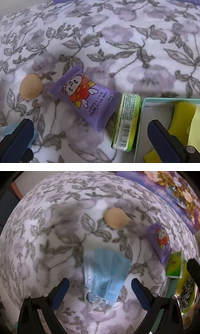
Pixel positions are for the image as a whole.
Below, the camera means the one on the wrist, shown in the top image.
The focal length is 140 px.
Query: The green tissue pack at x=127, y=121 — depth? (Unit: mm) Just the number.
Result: 142
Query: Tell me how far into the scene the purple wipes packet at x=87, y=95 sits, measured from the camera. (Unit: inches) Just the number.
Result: 7.4
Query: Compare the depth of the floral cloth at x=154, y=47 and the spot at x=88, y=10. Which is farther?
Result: spot at x=88, y=10
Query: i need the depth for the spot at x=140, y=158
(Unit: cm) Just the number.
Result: 15.5
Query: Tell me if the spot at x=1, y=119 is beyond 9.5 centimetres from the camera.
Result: yes
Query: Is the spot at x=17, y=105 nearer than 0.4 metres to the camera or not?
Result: yes
